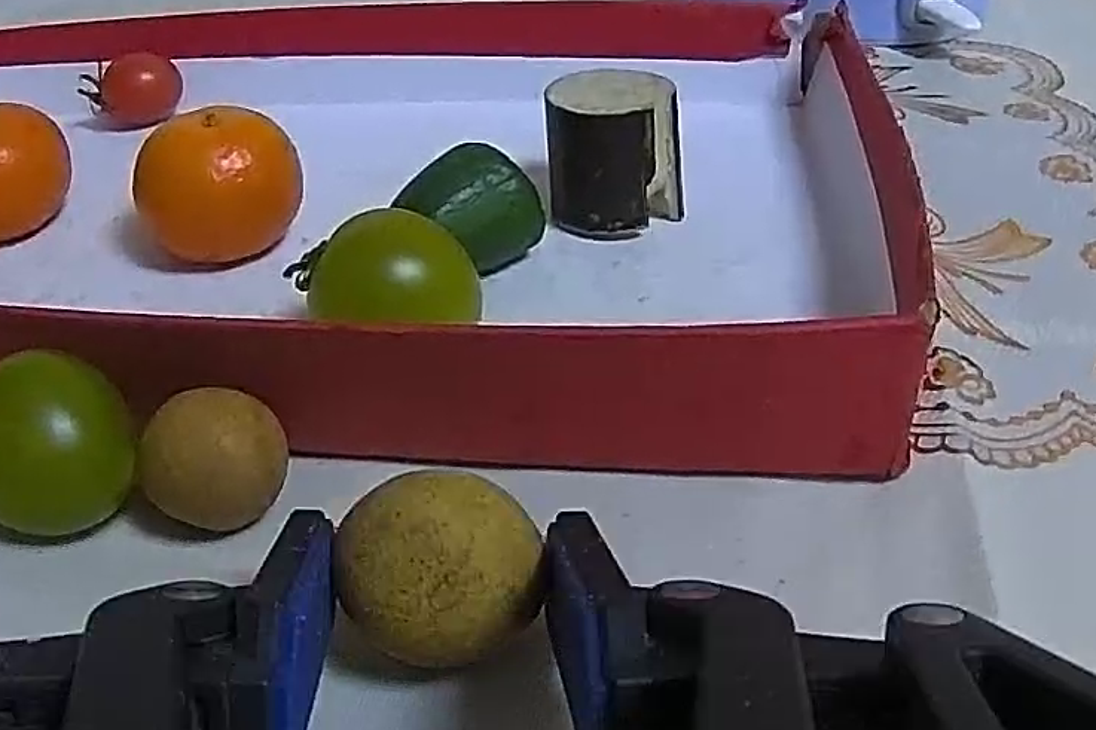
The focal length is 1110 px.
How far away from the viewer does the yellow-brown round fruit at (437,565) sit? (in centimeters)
13.2 centimeters.

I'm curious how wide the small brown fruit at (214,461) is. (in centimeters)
2.6 centimeters.

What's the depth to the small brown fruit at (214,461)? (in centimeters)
18.6 centimeters.

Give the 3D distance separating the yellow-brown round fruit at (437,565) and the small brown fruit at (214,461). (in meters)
0.066 meters.

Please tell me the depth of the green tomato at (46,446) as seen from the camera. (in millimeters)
184 millimeters.

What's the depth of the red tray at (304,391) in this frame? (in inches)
7.9 inches.

